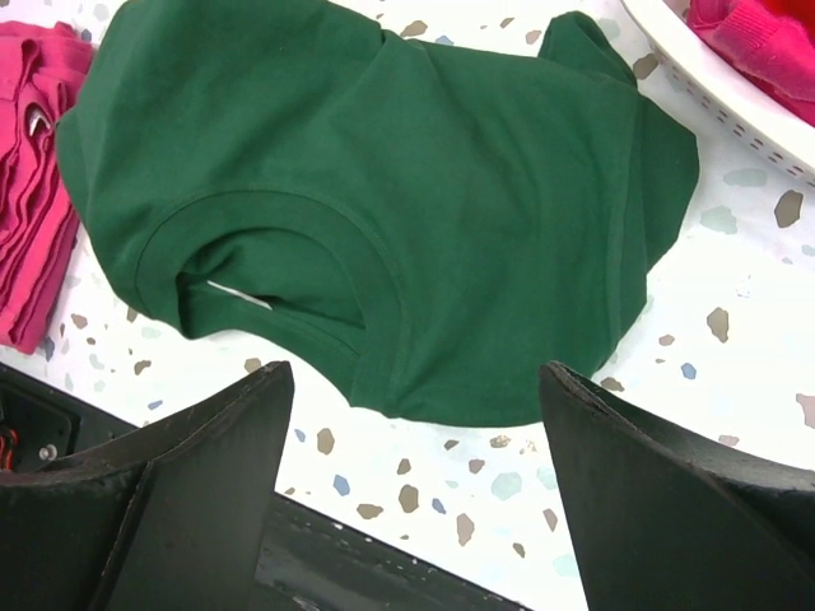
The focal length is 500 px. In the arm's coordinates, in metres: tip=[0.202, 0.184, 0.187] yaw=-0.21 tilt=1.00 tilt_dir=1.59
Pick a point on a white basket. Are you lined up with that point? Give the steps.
White basket: at (751, 115)
Spot straight below the gripper: (497, 365)
Offset right in the image ≈ 0.114 m
Offset up in the image ≈ 0.102 m
Image right, in the arm's axes = (cos(yaw), sin(yaw)) = (cos(-0.21), sin(-0.21)) = (0.978, -0.208)
Image up, in the arm's axes = (-sin(yaw), cos(yaw)) = (0.208, 0.978)
Move = offset right × image right + offset up × image up = 0.114 × (0.978, -0.208) + 0.102 × (0.208, 0.978) = (0.133, 0.076) m
Goal = tip + move = (0.202, 0.184) + (0.133, 0.076) = (0.335, 0.260) m
Distance to move = √(0.133² + 0.076²) = 0.153 m
Lined up (within 0.02 m)? 0.153 ≥ 0.02, so no
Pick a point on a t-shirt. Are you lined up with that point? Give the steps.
T-shirt: at (446, 219)
Spot straight below the gripper: (497, 365)
Offset right in the image ≈ -0.025 m
Offset up in the image ≈ 0.080 m
Image right, in the arm's axes = (cos(yaw), sin(yaw)) = (cos(-0.21), sin(-0.21)) = (0.978, -0.208)
Image up, in the arm's axes = (-sin(yaw), cos(yaw)) = (0.208, 0.978)
Move = offset right × image right + offset up × image up = -0.025 × (0.978, -0.208) + 0.080 × (0.208, 0.978) = (-0.008, 0.083) m
Goal = tip + move = (0.202, 0.184) + (-0.008, 0.083) = (0.194, 0.267) m
Distance to move = √((-0.008)² + 0.083²) = 0.083 m
Lined up (within 0.02 m)? 0.083 ≥ 0.02, so no
